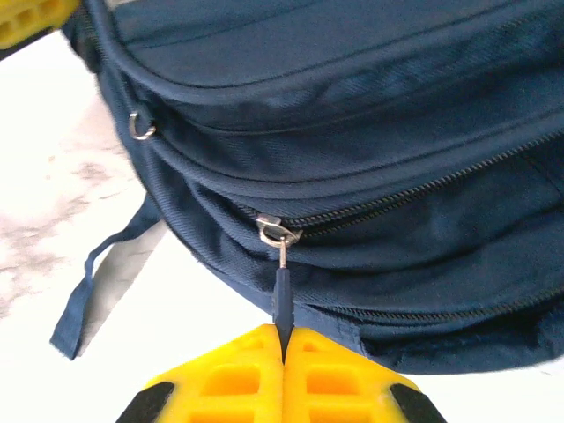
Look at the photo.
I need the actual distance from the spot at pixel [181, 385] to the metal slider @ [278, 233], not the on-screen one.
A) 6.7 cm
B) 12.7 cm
A

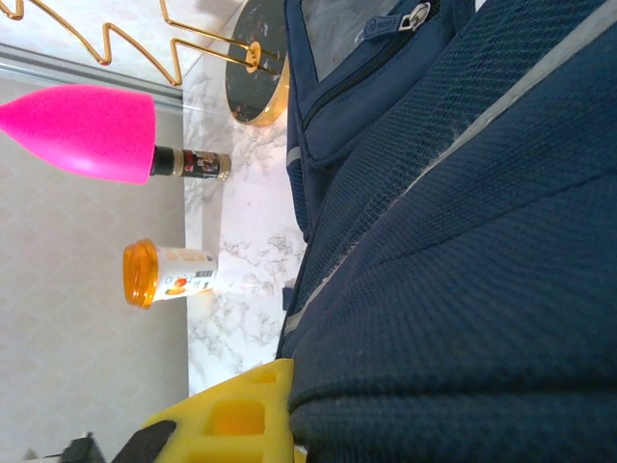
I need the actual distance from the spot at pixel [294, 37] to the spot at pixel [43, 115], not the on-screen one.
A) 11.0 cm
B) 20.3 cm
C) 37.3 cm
B

